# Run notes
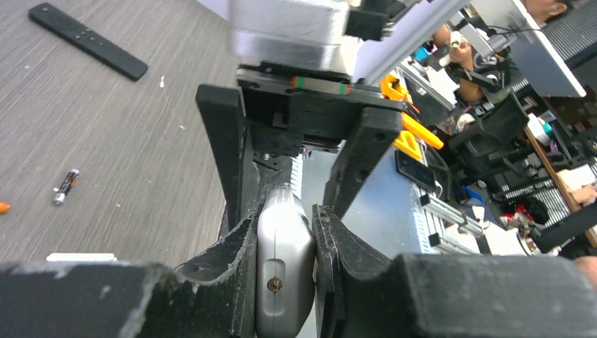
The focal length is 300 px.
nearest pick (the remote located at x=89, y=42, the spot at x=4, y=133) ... the spot at x=4, y=133
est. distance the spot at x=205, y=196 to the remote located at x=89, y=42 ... 11.0 inches
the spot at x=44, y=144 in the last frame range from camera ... 13.6 inches
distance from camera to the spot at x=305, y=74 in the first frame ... 6.4 inches
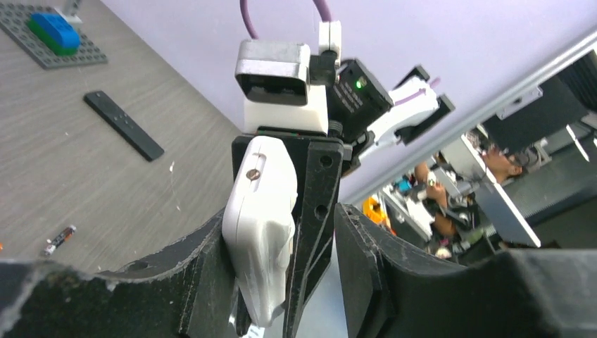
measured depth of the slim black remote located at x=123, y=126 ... 20.4 inches
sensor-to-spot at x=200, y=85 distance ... 31.6 inches
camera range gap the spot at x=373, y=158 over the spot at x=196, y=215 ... 11.6 inches
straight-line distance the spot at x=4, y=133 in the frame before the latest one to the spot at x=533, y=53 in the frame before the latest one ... 42.6 inches
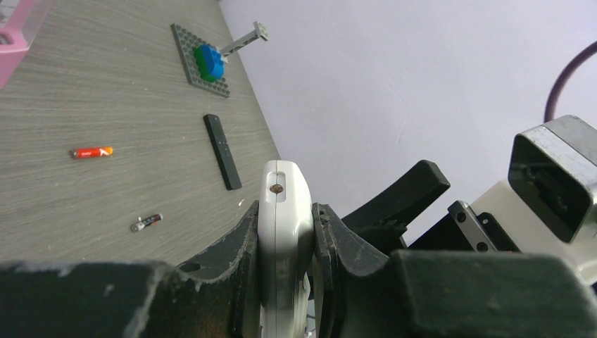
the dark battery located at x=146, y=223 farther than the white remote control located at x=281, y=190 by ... 9.8 inches
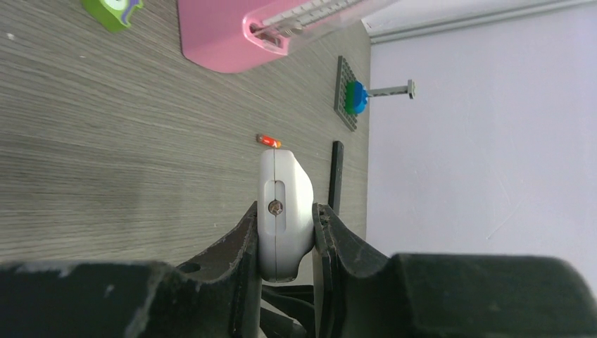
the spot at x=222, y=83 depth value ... 12.7 inches
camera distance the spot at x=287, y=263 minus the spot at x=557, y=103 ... -24.8 inches
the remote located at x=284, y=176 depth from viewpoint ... 4.4 inches
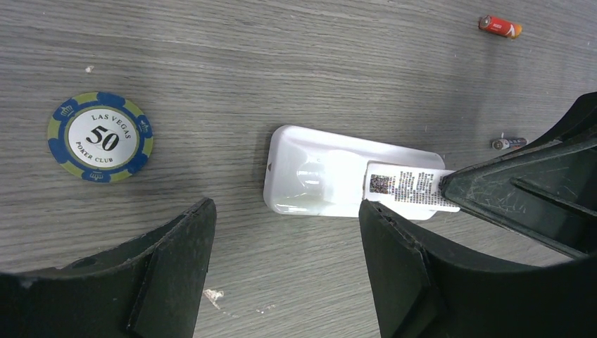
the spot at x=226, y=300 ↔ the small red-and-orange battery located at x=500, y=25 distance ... 11.2 inches
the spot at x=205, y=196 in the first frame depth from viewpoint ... 17.2 inches
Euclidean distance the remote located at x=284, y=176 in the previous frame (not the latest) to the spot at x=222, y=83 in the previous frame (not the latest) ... 9.6 inches
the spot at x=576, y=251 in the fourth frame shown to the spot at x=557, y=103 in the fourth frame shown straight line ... 13.9 inches
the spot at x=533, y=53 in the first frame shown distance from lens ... 31.2 inches
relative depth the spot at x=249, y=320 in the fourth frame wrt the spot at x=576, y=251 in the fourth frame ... -23.9 inches
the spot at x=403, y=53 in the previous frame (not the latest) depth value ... 36.0 inches
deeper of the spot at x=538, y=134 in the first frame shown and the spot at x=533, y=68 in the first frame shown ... the spot at x=538, y=134 in the first frame shown
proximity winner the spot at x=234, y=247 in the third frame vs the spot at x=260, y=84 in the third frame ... the spot at x=234, y=247 in the third frame
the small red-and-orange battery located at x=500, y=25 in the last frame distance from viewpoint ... 9.4 inches
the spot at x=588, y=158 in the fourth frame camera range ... 27.6 inches
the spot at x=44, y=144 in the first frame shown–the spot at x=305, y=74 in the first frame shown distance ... 13.7 inches
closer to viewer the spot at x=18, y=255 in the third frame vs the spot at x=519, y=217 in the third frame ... the spot at x=519, y=217 in the third frame
